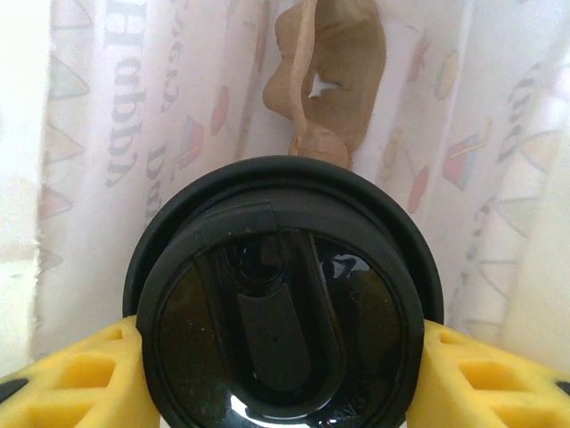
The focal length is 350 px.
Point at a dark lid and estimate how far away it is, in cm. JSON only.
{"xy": [281, 316], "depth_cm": 8.1}
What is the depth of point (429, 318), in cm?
9.6
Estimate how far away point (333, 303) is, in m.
0.082
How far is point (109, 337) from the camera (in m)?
0.082
